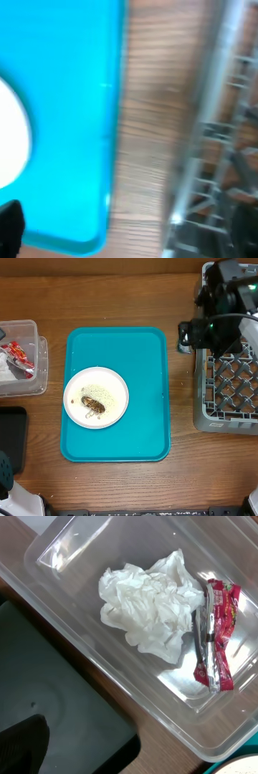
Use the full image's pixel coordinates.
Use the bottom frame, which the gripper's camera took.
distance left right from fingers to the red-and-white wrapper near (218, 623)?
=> right: 7 centimetres
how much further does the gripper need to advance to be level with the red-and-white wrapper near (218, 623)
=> 19 centimetres
